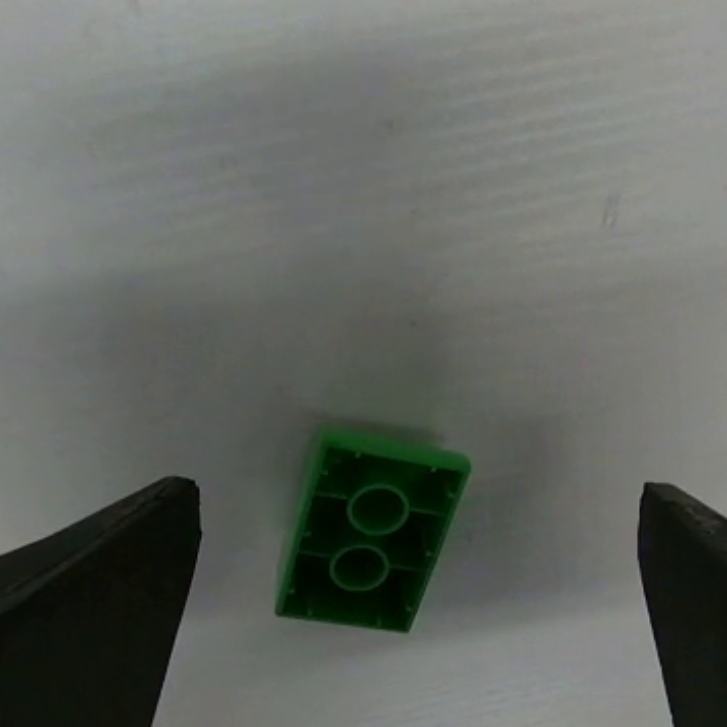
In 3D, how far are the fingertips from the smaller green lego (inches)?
around 1.0 inches
